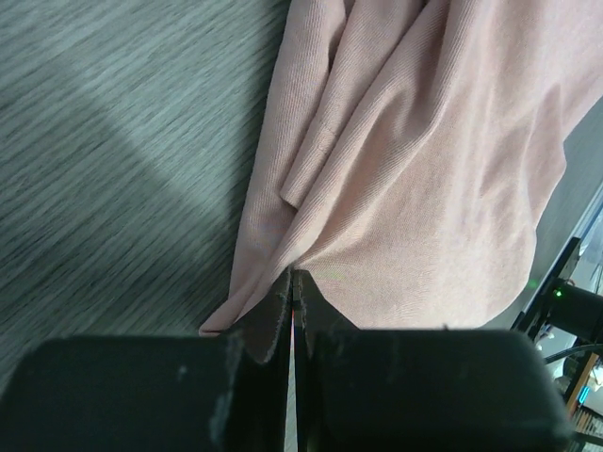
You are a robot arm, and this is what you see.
farther target (pixel (88,144), pixel (135,333)):
pixel (135,333)
pixel (108,180) z-depth:
0.10 meters
farther one between pixel (274,81) and pixel (24,207):
pixel (274,81)
